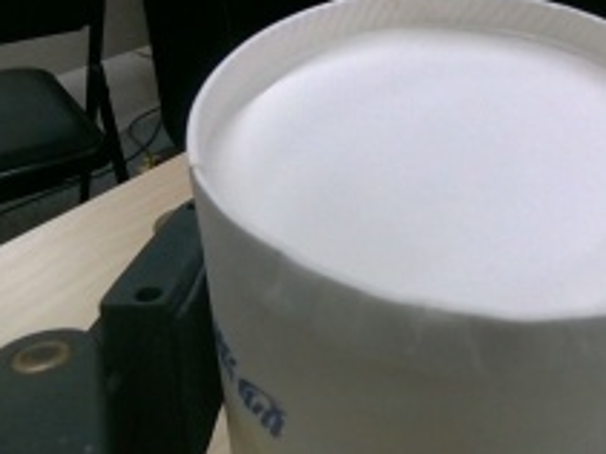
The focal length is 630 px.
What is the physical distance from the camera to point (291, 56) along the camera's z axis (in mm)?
84

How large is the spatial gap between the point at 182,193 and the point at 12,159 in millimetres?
610

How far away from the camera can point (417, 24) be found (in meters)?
0.090

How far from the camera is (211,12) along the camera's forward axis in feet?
4.954

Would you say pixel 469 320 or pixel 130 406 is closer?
pixel 469 320

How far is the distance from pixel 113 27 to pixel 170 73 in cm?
37.6

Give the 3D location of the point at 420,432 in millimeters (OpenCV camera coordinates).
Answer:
(11, 19, 57)

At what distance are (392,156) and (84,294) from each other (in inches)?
16.15

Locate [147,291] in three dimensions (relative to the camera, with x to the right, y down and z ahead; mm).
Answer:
(-18, 8, 77)

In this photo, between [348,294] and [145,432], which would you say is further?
[145,432]

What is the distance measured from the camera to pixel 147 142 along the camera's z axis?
183.0 cm

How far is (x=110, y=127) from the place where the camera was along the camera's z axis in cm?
114.6

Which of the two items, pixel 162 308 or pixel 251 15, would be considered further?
pixel 251 15

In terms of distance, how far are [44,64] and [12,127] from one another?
0.653m

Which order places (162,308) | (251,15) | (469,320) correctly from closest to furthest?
(469,320) < (162,308) < (251,15)

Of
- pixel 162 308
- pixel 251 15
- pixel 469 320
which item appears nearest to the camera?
pixel 469 320

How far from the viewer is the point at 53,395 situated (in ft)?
0.213

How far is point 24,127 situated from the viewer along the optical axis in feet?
3.592

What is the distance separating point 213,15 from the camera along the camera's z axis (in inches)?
59.80

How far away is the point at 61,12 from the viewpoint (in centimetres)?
96.9

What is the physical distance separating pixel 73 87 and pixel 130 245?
1397 millimetres

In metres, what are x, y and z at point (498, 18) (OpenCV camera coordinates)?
(0.029, -0.031, 0.089)
